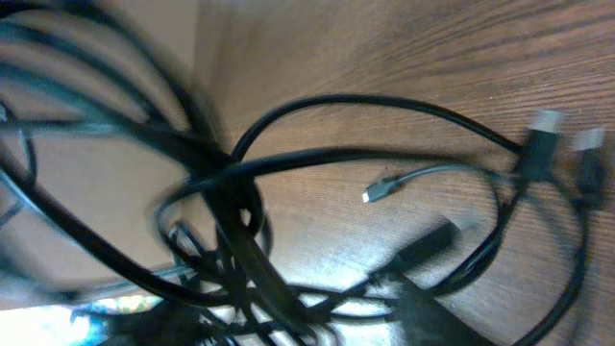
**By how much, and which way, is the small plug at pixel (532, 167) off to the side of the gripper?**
10.9 centimeters to the right

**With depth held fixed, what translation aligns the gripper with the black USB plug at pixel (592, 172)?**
12.1 centimeters to the right and 1.7 centimeters up

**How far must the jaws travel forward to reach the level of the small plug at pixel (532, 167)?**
6.5 centimeters

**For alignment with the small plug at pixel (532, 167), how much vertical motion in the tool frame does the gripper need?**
1.1 centimeters up

